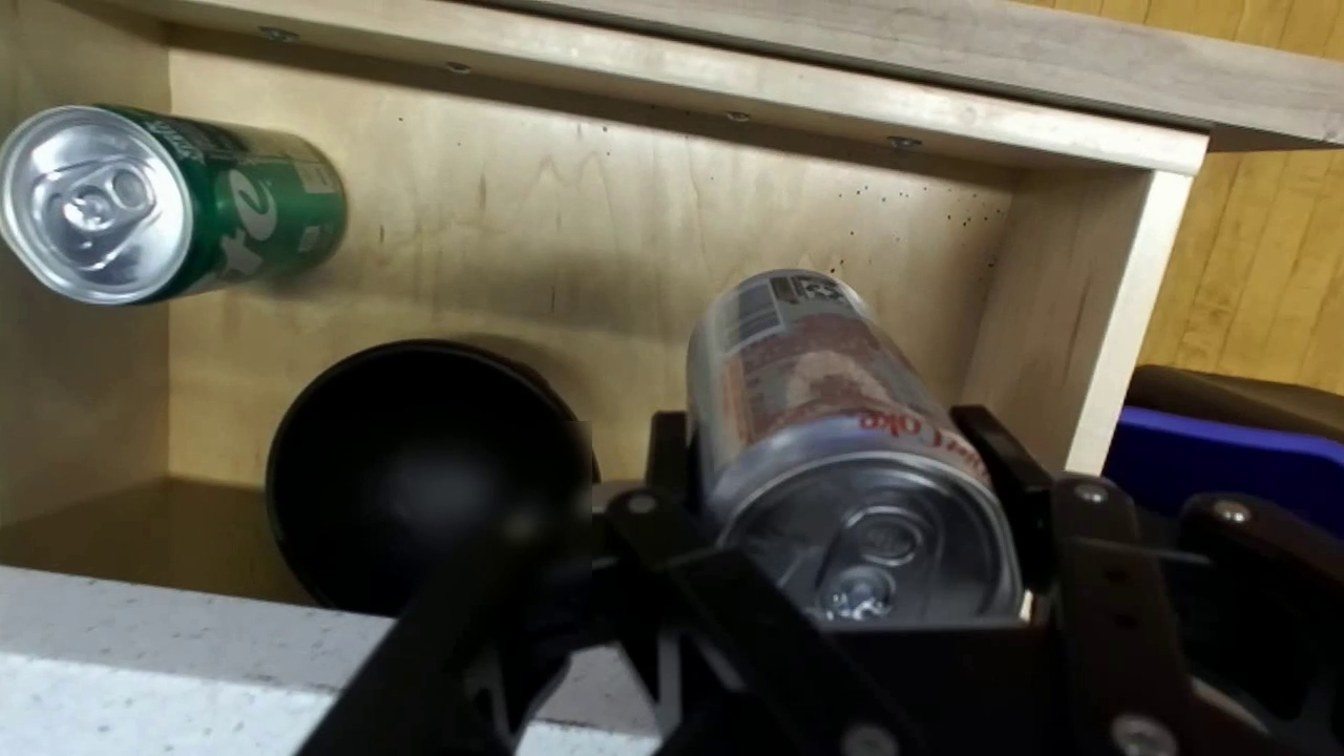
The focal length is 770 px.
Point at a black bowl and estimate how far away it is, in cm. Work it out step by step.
Position in the image: (420, 462)
Endpoints: (277, 543), (543, 380)
Size in pixels = √((543 − 277)² + (543 − 380)²) = 312 px
Real size ≈ 11.5 cm
Distance from the camera = focal length × real size ÷ size in pixels = 770 × 11.5 ÷ 312 = 28.4 cm
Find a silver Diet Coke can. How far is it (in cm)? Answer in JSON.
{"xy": [830, 378], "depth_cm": 14.5}
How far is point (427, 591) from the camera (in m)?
0.103
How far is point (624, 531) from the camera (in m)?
0.117
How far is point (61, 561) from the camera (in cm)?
26.8
